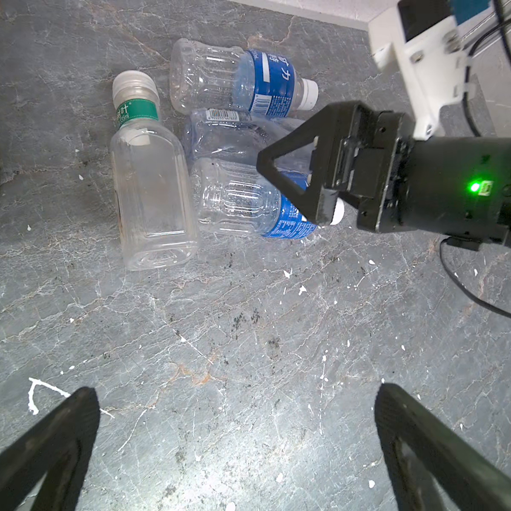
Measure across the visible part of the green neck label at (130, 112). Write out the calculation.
True size ≈ 3.4 cm
Opposite edges: (116, 115), (155, 107)
Size in pixels = √((155 − 116)² + (115 − 107)²) = 40 px
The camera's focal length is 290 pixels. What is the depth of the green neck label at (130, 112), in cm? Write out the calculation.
Distance = focal length × true size / size in pixels = 290 × 3.4 / 40 = 24.6 cm
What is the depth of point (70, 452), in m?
0.084
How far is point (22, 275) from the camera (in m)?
0.228
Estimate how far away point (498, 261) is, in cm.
46.5
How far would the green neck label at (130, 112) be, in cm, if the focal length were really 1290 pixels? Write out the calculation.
Distance = focal length × true size / size in pixels = 1290 × 3.4 / 40 = 109.7 cm
